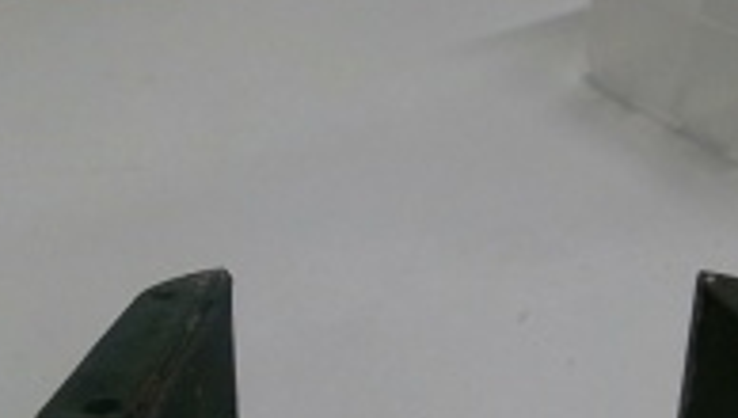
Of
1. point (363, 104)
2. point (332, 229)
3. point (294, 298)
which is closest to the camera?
point (294, 298)

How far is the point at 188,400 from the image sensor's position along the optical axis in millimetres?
79

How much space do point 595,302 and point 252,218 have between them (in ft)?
0.394

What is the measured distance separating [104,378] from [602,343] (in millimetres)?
204

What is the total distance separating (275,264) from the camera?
0.273m

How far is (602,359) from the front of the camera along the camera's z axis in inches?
9.65

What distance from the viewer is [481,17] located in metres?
0.438

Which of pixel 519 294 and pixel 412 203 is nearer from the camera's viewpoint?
pixel 519 294

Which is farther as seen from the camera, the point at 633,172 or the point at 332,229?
the point at 633,172

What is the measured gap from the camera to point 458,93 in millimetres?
371

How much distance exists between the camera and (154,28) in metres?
0.408

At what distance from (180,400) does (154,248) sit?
207 mm

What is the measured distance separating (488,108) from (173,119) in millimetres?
133

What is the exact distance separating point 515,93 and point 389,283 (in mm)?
142

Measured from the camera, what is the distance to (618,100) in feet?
1.229

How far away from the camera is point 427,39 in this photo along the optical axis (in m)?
0.413

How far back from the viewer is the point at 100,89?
1.178 ft

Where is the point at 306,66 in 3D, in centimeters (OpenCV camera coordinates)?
(-2.8, -6.4, 38.3)

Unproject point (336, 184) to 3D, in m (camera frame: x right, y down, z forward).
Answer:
(-0.012, -0.009, 0.311)

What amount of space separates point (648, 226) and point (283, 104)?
157mm

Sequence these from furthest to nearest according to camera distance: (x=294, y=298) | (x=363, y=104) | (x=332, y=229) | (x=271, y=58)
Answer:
(x=271, y=58), (x=363, y=104), (x=332, y=229), (x=294, y=298)

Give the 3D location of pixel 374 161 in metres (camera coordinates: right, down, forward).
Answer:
(0.002, -0.018, 0.325)

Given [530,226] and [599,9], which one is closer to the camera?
[530,226]
